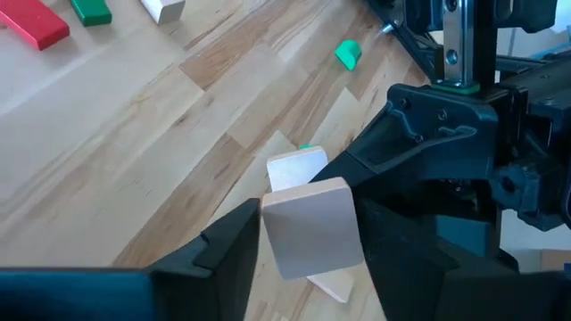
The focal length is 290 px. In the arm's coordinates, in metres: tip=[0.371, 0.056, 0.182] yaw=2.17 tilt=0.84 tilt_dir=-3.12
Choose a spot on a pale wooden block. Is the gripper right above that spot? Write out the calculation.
Pale wooden block: at (311, 226)
Spot straight below the gripper: (313, 213)
Error right in the picture ≈ -0.007 m
Error up in the picture ≈ -0.006 m
Picture right, in the arm's axes = (cos(yaw), sin(yaw)) = (cos(2.17), sin(2.17)) = (-0.564, 0.826)
Picture up, in the arm's axes = (-sin(yaw), cos(yaw)) = (-0.826, -0.564)
Move = error right × picture right + error up × picture up = -0.007 × (-0.564, 0.826) + (-0.006) × (-0.826, -0.564) = (0.009, -0.002) m
New position = tip + move = (0.371, 0.056) + (0.009, -0.002) = (0.380, 0.054) m
Distance to move = √(0.009² + (-0.002)²) = 0.009 m
Lined up (within 0.02 m)? 0.009 < 0.02, so yes
